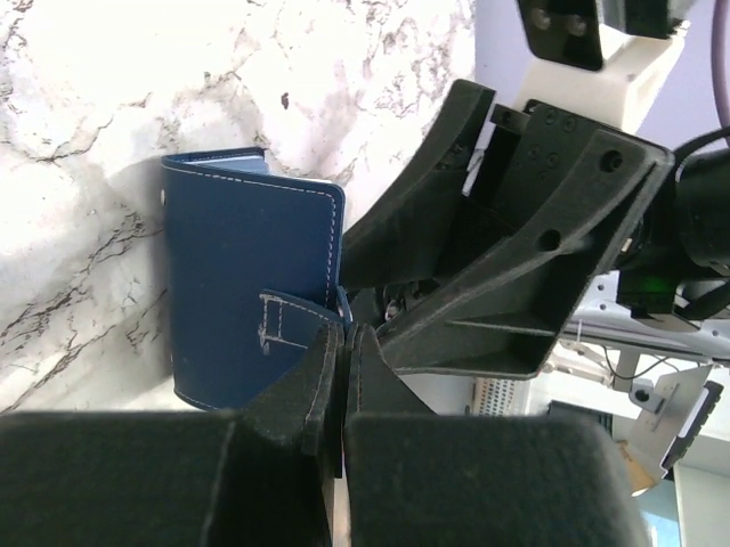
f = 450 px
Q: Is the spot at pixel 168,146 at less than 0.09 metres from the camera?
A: No
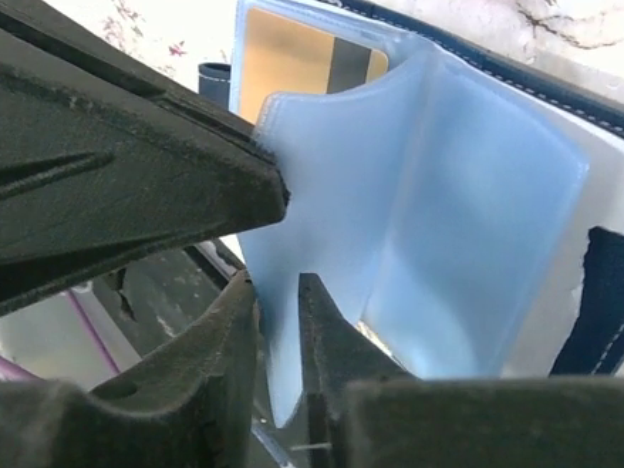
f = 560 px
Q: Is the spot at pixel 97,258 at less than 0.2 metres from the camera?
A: Yes
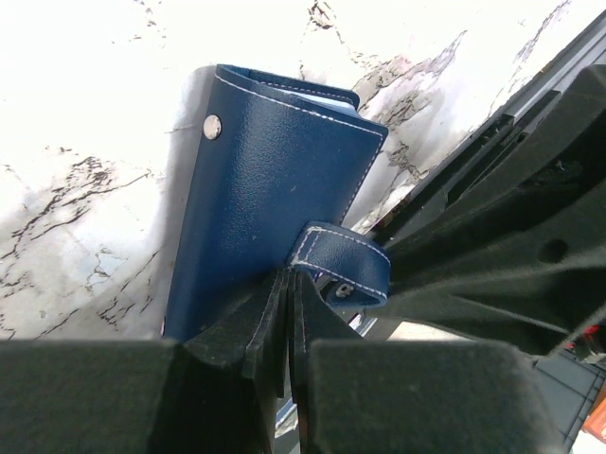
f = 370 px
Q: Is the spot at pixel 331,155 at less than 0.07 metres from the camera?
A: No
